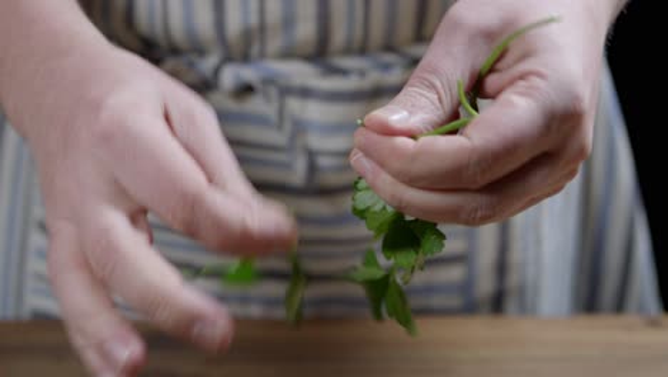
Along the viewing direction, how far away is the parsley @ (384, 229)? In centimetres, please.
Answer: 46.3
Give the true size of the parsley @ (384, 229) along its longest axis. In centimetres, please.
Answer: 14.5
